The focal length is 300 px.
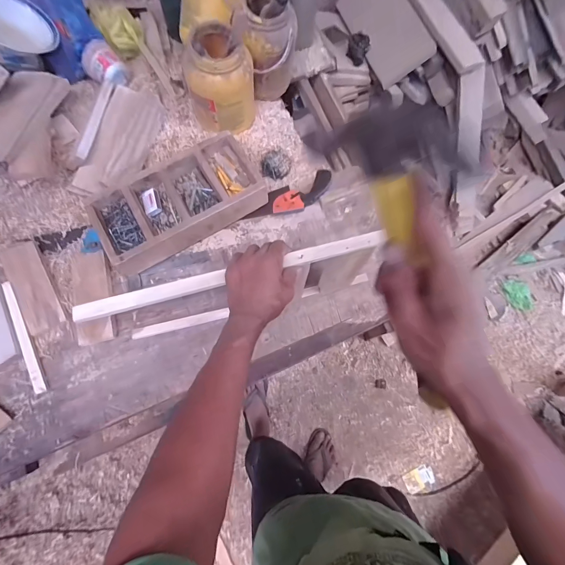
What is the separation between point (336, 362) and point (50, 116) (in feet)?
4.288

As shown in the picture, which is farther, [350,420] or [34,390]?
[350,420]

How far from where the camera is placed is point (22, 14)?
69.8 centimetres

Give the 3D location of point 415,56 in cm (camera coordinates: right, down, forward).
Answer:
(45.6, -77.6, 103.3)

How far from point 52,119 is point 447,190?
1.543 m

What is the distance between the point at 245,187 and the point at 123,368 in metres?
0.488

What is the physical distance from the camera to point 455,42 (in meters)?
1.015

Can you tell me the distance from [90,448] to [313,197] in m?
1.019

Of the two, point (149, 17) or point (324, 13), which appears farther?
point (324, 13)

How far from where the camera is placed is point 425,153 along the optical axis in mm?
1391

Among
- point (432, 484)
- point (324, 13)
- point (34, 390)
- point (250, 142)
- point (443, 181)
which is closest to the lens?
point (34, 390)

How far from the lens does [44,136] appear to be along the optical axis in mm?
689

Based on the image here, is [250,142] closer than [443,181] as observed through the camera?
Yes

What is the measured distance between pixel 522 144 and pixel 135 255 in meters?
1.978

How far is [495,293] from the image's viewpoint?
142.9cm

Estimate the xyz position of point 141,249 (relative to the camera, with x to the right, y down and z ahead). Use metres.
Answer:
(-0.295, -0.070, 0.633)

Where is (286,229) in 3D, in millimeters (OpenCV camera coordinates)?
(9, -134, 760)

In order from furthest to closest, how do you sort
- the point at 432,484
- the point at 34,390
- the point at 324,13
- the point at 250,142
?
the point at 432,484, the point at 324,13, the point at 250,142, the point at 34,390

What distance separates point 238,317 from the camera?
41.9 cm

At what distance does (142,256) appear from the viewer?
63.9 centimetres

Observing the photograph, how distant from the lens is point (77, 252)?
28.40 inches

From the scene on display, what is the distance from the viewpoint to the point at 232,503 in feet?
3.960

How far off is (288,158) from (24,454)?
35.85 inches
